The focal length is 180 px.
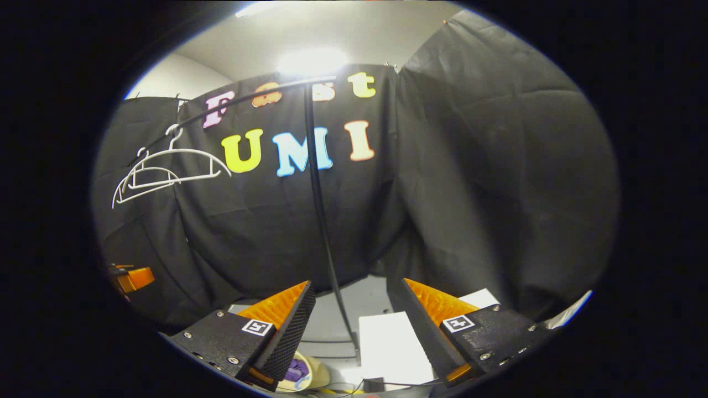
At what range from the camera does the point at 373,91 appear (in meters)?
1.110

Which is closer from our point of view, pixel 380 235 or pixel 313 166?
pixel 313 166

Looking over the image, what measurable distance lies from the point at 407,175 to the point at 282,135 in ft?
2.896

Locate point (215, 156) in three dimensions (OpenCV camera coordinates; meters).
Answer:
(-1.044, -0.399, 0.977)

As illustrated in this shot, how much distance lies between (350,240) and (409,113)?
109.5 centimetres

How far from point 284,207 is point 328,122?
732mm

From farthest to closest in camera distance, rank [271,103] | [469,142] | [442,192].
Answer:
[271,103], [442,192], [469,142]

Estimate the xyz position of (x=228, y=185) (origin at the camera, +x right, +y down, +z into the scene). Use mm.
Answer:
(-897, -146, 1016)

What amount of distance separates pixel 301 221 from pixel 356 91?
1171mm

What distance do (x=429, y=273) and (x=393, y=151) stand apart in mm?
942

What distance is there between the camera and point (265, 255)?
1100 mm

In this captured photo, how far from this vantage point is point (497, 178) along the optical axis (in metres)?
0.450

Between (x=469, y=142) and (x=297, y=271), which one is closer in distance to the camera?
(x=469, y=142)

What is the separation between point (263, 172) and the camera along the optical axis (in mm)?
1071

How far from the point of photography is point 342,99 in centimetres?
109.6

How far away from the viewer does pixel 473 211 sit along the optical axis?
0.576 m

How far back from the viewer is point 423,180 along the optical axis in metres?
0.902

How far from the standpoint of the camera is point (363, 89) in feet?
3.602

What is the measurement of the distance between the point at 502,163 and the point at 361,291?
132.6cm

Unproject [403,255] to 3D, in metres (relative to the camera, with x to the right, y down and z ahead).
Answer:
(0.360, 0.430, 1.219)

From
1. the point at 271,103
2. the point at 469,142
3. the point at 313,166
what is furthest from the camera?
the point at 271,103

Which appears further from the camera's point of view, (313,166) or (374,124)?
(374,124)

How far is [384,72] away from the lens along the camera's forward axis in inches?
41.75
